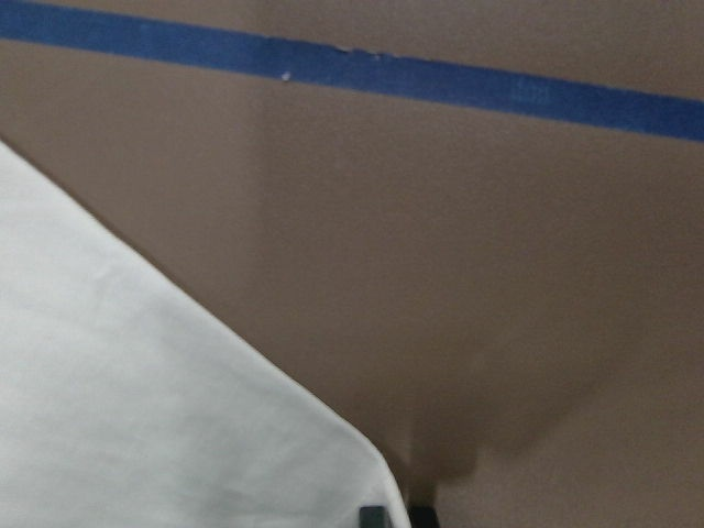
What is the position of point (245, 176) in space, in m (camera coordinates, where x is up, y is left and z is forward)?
(0.023, 0.029, 0.139)

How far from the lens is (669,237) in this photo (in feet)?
0.457

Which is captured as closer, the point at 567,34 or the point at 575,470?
the point at 567,34

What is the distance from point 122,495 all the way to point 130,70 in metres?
0.125

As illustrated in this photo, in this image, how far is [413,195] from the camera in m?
0.139

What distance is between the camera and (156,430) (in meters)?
0.152

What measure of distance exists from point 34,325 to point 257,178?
0.256 feet

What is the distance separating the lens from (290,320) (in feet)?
0.484

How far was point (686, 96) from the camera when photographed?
13.2 centimetres

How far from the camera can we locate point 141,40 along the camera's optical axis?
13.2 centimetres

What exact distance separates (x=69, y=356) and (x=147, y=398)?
2.5 centimetres

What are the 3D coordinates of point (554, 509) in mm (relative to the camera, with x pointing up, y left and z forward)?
(-77, -63, 158)

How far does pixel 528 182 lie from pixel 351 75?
0.181ft

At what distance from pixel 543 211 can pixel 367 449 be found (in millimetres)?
85

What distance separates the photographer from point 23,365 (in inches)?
5.87

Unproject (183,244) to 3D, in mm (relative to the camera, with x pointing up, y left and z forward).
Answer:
(5, 48, 144)

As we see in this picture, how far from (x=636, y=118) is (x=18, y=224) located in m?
0.170

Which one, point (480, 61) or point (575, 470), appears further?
point (575, 470)

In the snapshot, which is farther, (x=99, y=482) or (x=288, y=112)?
(x=99, y=482)

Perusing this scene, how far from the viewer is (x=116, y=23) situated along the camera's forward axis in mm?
131

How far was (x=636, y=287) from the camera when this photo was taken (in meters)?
0.142
